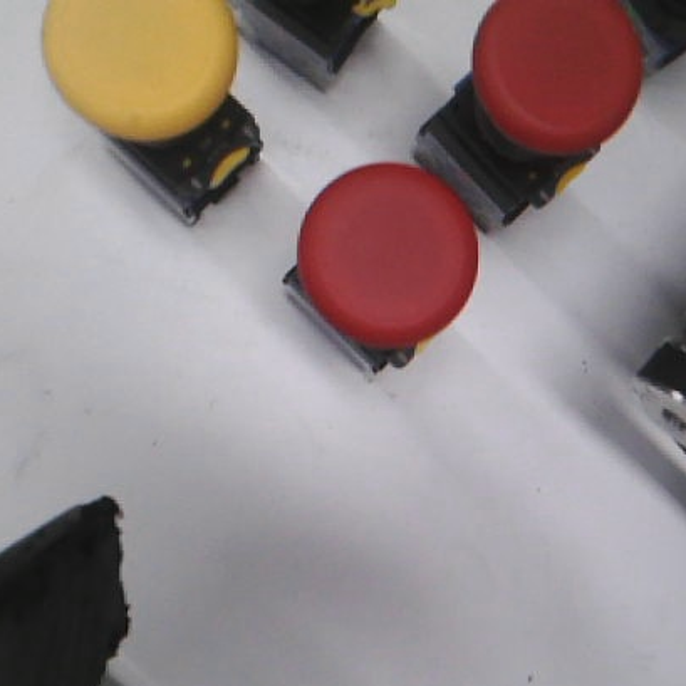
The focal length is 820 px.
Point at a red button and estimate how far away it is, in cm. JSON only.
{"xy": [388, 255], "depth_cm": 17.2}
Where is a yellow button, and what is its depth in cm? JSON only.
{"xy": [138, 66], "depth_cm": 16.5}
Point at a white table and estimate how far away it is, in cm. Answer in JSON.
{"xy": [384, 571], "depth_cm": 23.9}
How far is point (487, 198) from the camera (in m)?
0.229
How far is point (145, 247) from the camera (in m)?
0.235
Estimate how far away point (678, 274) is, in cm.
25.9
